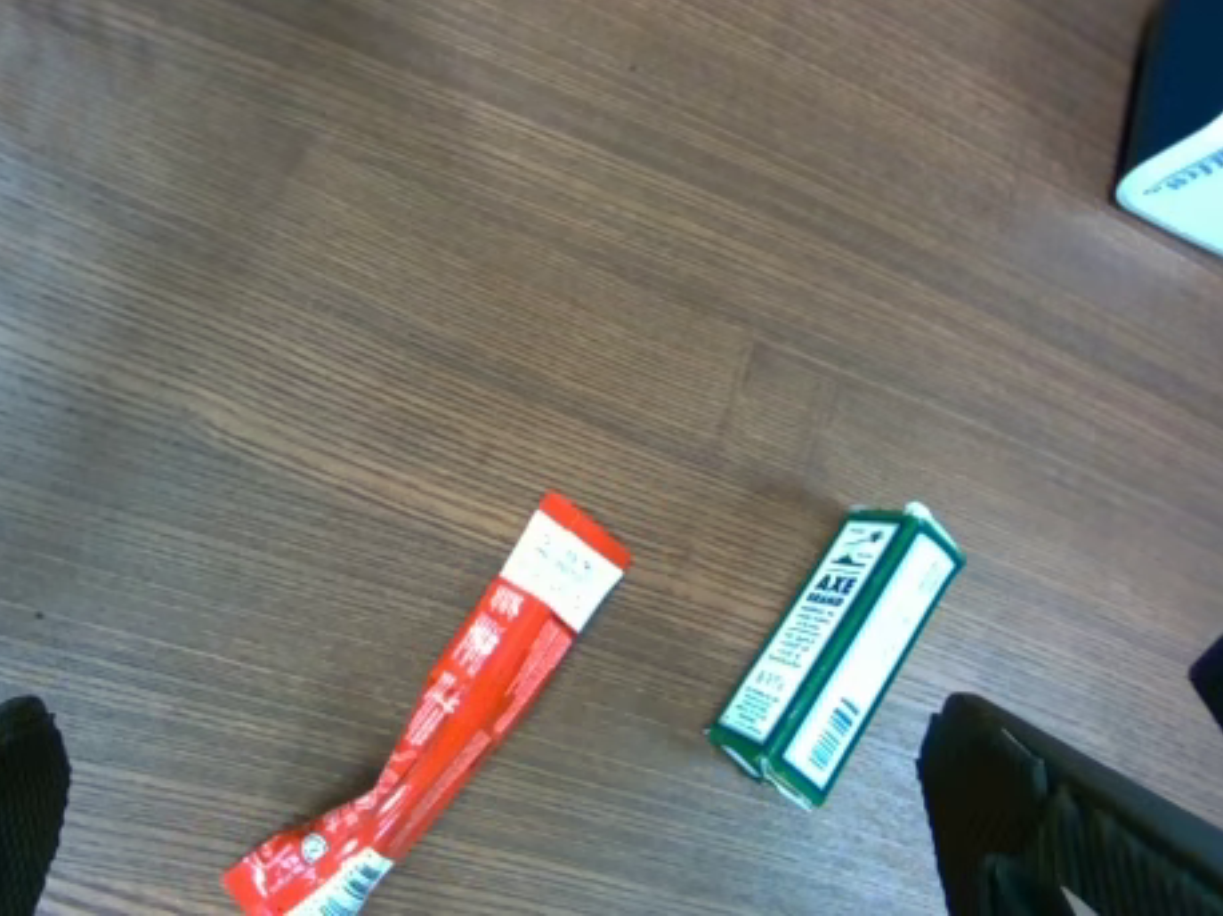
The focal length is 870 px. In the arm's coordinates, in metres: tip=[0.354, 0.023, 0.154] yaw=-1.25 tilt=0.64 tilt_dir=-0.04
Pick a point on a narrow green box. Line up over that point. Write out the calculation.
Narrow green box: at (791, 725)
Where the gripper would land: (346, 626)
Gap right in the image ≈ 0.127 m
Gap up in the image ≈ -0.027 m
Image right, in the arm's axes = (cos(yaw), sin(yaw)) = (cos(-1.25), sin(-1.25)) = (0.315, -0.949)
Image up, in the arm's axes = (-sin(yaw), cos(yaw)) = (0.949, 0.315)
Move = gap right * image right + gap up * image up = 0.127 * (0.315, -0.949) + (-0.027) * (0.949, 0.315) = (0.014, -0.129) m
New position = tip + move = (0.354, 0.023) + (0.014, -0.129) = (0.368, -0.106) m
Length of the move = sqrt(0.014^2 + (-0.129)^2) = 0.130 m
Already lined up (within 0.02 m)? 0.130 >= 0.02, so no
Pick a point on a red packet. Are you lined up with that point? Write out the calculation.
Red packet: at (316, 866)
Where the gripper would land: (346, 626)
Gap right in the image ≈ -0.007 m
Gap up in the image ≈ -0.065 m
Image right, in the arm's axes = (cos(yaw), sin(yaw)) = (cos(-1.25), sin(-1.25)) = (0.315, -0.949)
Image up, in the arm's axes = (-sin(yaw), cos(yaw)) = (0.949, 0.315)
Move = gap right * image right + gap up * image up = -0.007 * (0.315, -0.949) + (-0.065) * (0.949, 0.315) = (-0.064, -0.014) m
New position = tip + move = (0.354, 0.023) + (-0.064, -0.014) = (0.290, 0.009) m
Length of the move = sqrt((-0.064)^2 + (-0.014)^2) = 0.066 m
Lined up (within 0.02 m)? 0.066 >= 0.02, so no
